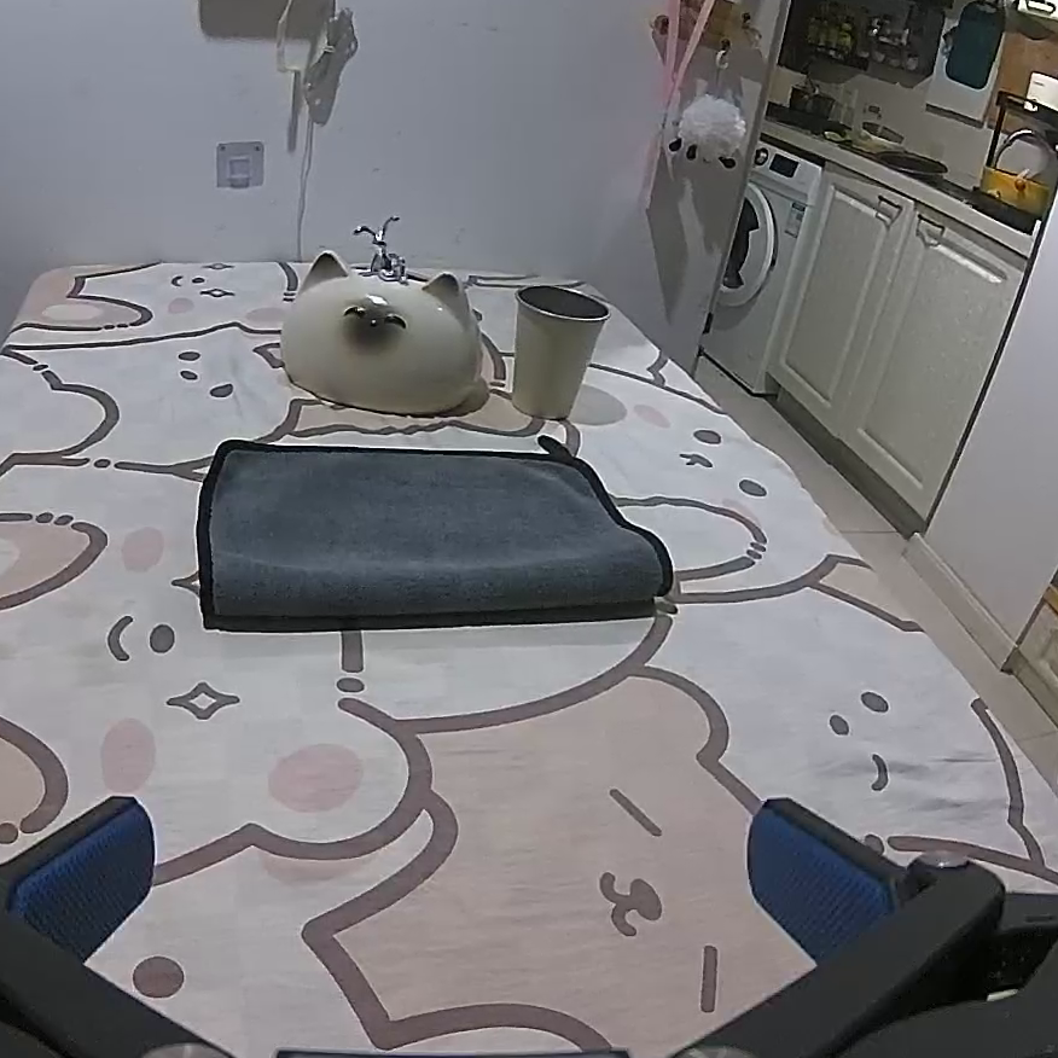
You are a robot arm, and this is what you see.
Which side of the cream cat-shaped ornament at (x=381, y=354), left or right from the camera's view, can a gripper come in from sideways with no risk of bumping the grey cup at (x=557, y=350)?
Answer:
Left
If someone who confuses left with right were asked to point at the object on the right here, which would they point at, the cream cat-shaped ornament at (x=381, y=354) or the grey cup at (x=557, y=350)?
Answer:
The cream cat-shaped ornament
